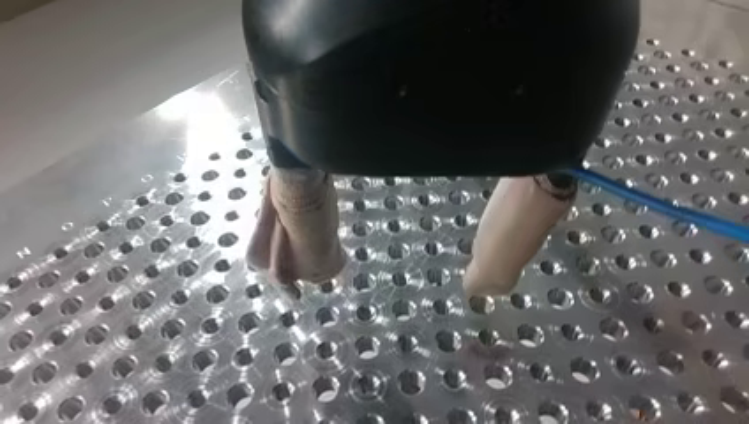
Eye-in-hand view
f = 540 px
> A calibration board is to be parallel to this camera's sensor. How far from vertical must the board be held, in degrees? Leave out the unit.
45
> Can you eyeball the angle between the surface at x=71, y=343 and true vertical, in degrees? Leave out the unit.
90
